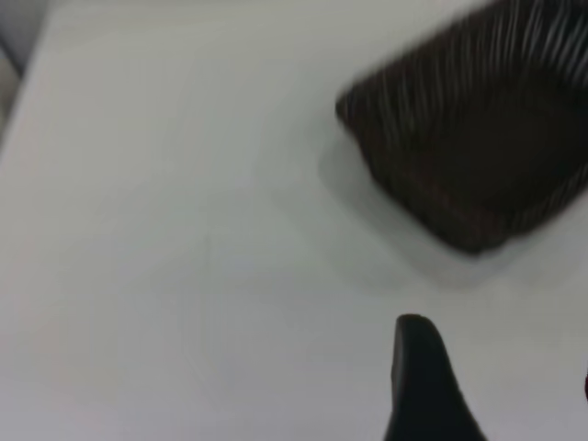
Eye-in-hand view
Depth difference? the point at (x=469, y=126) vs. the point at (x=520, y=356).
Around 4.1 inches.

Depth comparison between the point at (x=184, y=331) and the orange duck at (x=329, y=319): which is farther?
No orange duck visible.

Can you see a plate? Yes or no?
No.

